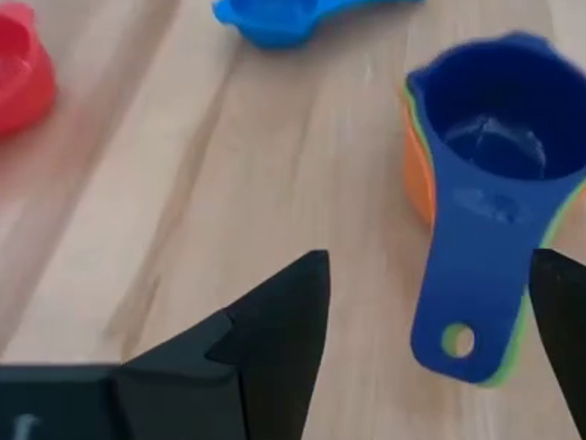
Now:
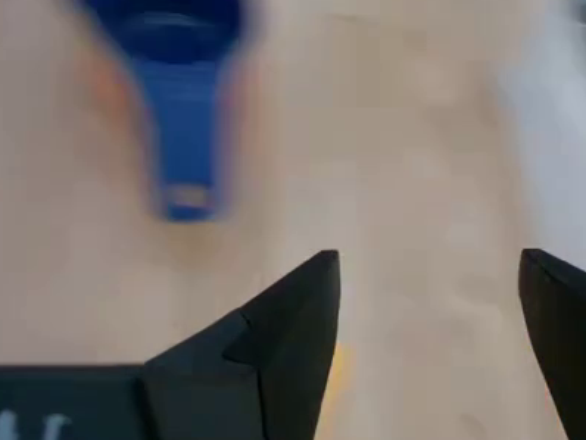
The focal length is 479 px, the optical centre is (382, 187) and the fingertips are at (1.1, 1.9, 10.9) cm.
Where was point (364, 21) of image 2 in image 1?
out of view
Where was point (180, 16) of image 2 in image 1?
[520, 129]
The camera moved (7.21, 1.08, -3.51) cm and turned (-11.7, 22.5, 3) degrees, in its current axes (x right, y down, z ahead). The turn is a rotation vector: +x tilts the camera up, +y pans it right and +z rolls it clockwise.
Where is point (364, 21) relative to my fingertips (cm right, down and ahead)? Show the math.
In image 1: out of view, so can't triangulate
Estimated depth ≈ 32.6 cm
Right of the camera = (x - centre x) × depth / focal length = (364 - 382) × 32.6 / 479 = -1.2 cm
Down from the camera = (y - centre y) × depth / focal length = (21 - 187) × 32.6 / 479 = -11.3 cm
From the fingertips = (right, down, depth) - fingertips = (-1.2, -11.3, 32.6) - (1.1, 1.9, 10.9) = (-2.3, -13.2, 21.7) cm
Between the fingers? no
